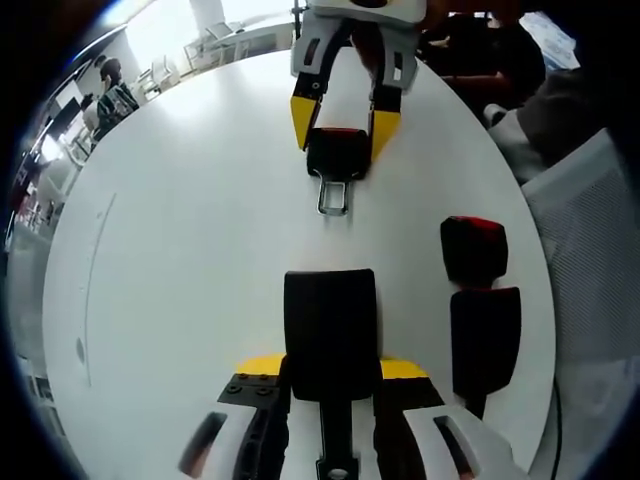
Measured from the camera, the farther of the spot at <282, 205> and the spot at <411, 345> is the spot at <282, 205>.
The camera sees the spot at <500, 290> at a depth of 10.4 centimetres.
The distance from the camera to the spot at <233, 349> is 12.5 centimetres.
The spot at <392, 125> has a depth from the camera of 13.9 centimetres.
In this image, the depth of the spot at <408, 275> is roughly 14.0 centimetres.
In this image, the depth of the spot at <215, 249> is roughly 14.8 centimetres.
